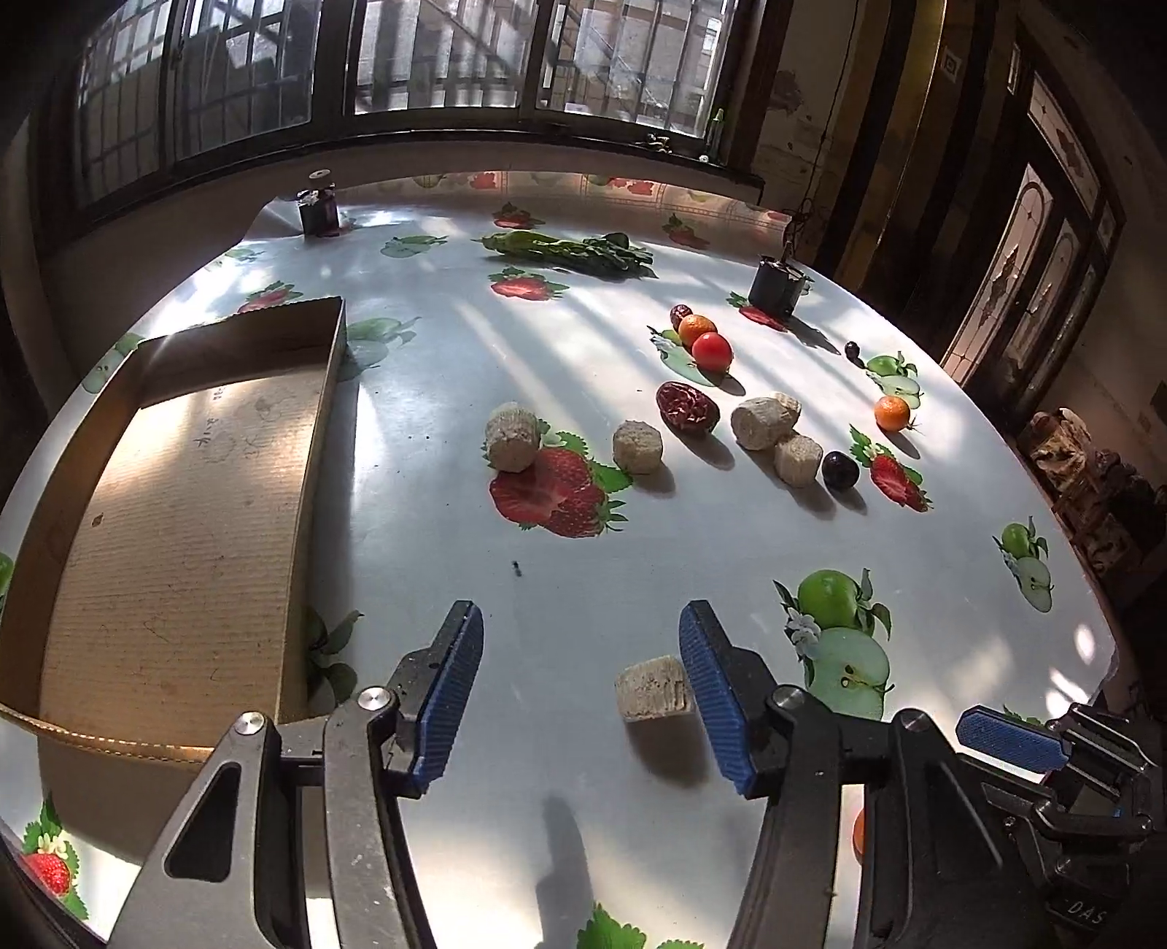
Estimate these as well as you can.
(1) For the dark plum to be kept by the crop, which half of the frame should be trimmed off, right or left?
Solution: left
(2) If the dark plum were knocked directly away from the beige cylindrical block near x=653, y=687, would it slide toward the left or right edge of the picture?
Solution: right
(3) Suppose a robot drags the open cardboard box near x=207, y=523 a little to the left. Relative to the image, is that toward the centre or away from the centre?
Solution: away from the centre
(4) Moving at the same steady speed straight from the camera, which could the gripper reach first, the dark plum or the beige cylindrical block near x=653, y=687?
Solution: the beige cylindrical block
